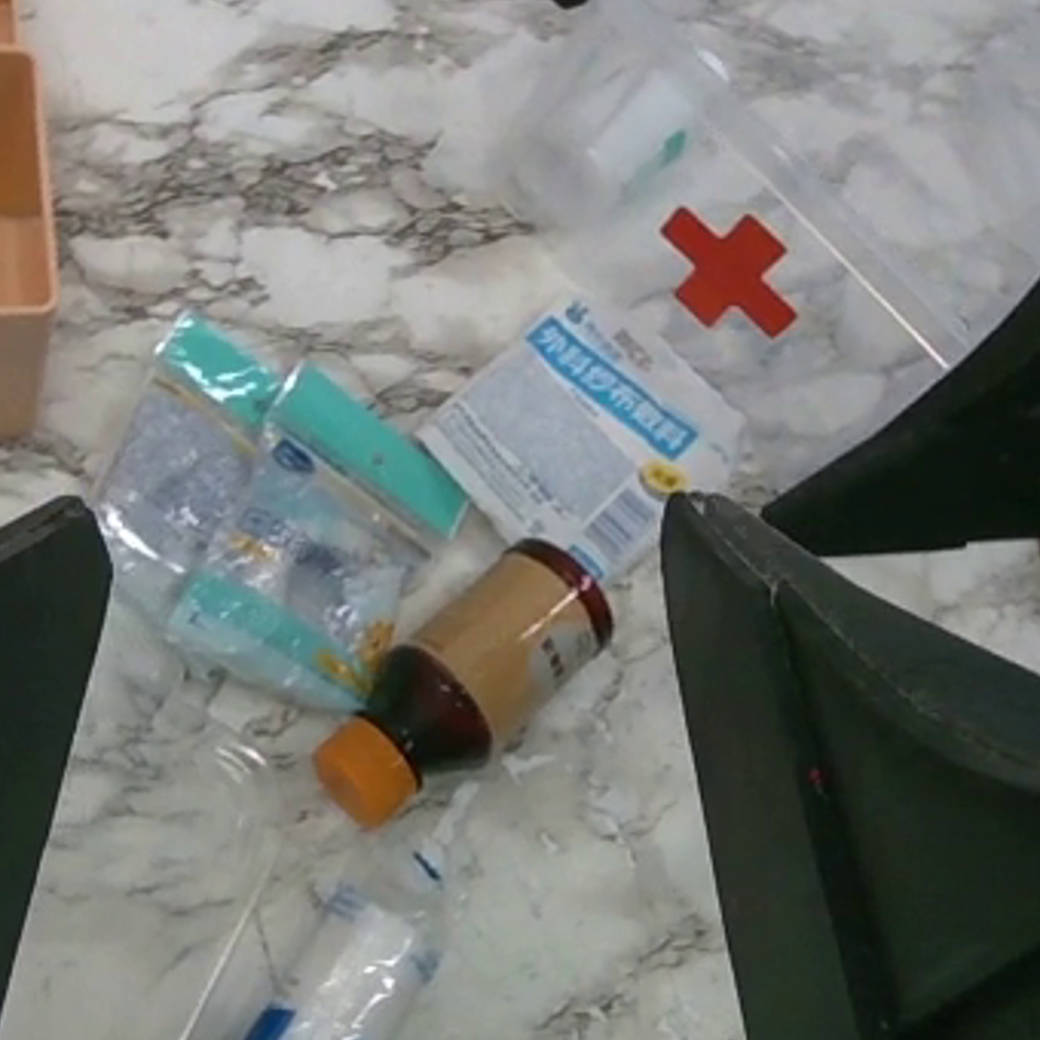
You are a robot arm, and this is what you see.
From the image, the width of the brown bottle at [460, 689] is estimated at 41 mm.
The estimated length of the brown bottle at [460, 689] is 101 mm.
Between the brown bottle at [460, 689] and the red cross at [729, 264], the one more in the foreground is the brown bottle.
